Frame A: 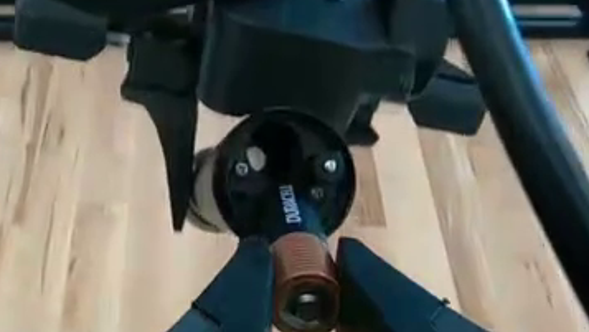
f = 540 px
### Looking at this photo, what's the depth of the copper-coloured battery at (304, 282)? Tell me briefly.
Depth: 96 mm.

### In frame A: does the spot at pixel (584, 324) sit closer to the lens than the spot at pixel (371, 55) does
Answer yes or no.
No

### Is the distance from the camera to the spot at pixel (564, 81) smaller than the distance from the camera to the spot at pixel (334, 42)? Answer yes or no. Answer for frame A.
No

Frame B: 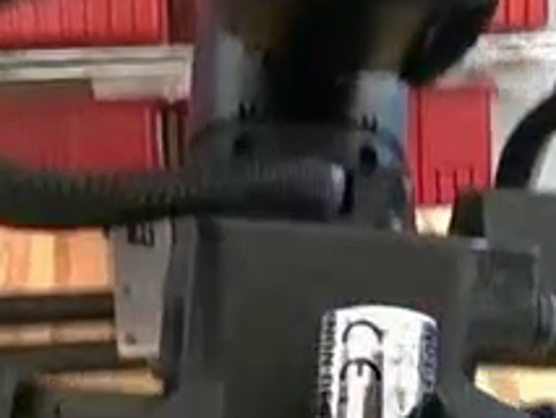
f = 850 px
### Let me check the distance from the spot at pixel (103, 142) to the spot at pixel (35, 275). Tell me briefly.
Best guess: 597 mm.

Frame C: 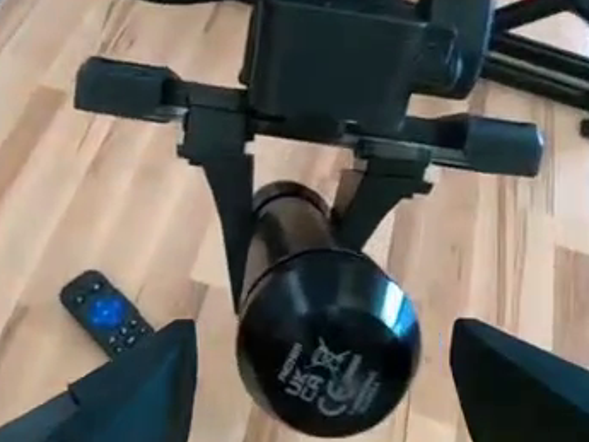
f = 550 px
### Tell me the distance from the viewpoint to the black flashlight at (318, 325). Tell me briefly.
121 mm, roughly.

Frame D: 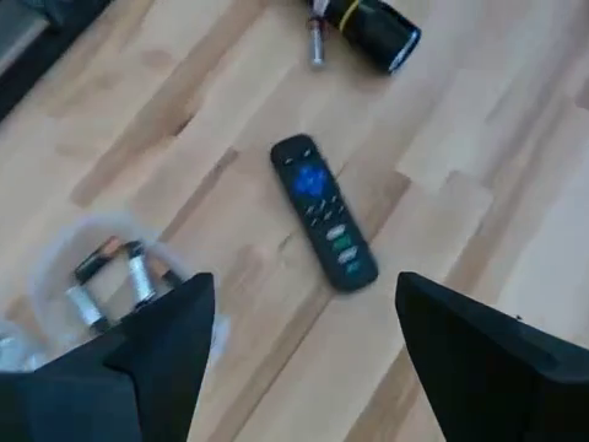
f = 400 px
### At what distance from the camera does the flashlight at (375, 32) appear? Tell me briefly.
347 mm.

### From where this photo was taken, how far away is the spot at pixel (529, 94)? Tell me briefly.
It's about 389 mm away.

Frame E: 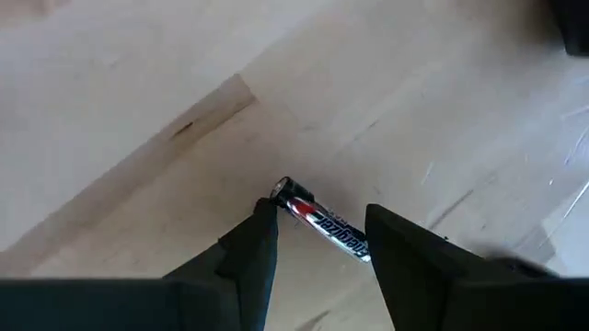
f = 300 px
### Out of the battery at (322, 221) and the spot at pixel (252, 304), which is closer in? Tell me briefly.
The spot at pixel (252, 304) is nearer the lens.

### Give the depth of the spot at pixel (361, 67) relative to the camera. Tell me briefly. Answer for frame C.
Estimated at 159 mm.

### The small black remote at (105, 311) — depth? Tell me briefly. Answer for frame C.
Its depth is about 451 mm.

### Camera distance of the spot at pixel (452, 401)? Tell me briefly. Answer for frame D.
Its depth is about 83 mm.

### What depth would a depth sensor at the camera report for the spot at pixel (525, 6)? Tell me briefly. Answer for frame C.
Somewhere near 622 mm.

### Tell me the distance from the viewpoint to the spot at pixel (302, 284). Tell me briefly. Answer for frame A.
Around 96 mm.

